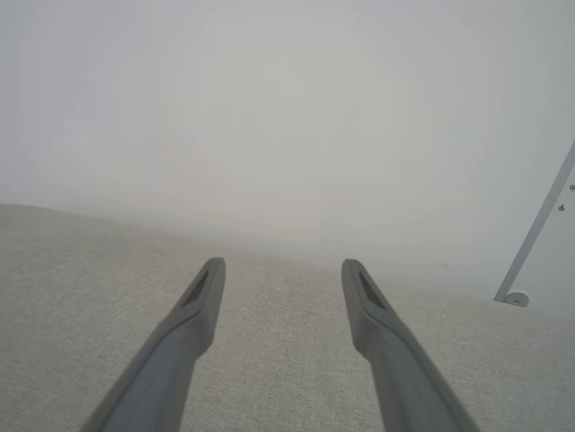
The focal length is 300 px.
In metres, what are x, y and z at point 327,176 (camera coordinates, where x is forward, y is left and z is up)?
(0.506, -0.067, 0.066)

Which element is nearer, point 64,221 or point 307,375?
point 307,375

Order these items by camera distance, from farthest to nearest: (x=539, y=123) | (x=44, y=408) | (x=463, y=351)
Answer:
(x=539, y=123) → (x=463, y=351) → (x=44, y=408)

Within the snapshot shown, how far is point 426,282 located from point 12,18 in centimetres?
89.5

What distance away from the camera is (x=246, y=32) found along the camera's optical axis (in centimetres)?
44.0

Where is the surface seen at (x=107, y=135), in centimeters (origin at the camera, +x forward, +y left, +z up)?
(55.7, 34.6, 15.4)

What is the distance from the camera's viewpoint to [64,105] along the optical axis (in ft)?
1.80

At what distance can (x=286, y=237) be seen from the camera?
0.57m

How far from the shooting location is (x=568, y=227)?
0.50 meters

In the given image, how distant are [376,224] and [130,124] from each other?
0.48 m

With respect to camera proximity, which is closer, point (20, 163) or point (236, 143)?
point (236, 143)

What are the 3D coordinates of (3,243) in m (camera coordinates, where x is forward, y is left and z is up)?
(0.369, 0.372, -0.036)

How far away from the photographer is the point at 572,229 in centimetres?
50.0

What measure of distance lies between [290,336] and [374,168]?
31.6 centimetres

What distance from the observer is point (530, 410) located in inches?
9.07

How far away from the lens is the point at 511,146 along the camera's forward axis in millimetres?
432

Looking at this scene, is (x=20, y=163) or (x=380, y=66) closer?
(x=380, y=66)

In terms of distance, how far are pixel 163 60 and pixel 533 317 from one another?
633 millimetres

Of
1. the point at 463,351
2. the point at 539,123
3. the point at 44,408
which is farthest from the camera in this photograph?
the point at 539,123

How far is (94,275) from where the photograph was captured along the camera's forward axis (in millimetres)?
322

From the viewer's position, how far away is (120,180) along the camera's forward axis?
592 mm

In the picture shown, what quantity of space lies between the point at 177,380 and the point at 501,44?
0.51 meters

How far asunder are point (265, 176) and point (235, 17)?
24.6cm
